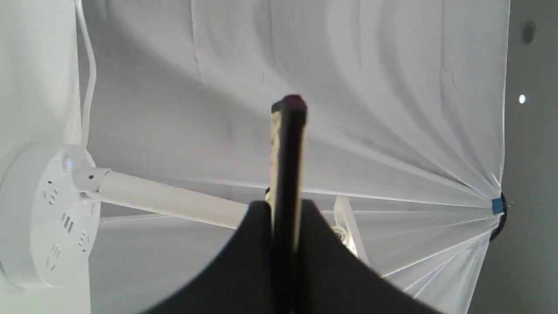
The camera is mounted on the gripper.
deeper of the surface at x=37, y=143 and the surface at x=375, y=74: the surface at x=375, y=74
the surface at x=523, y=88 range from camera: 4 ft
the surface at x=217, y=131 / the surface at x=510, y=102 distance: 3 ft
the surface at x=116, y=101 camera distance: 4 ft
the surface at x=217, y=131 depth (from camera): 4 ft
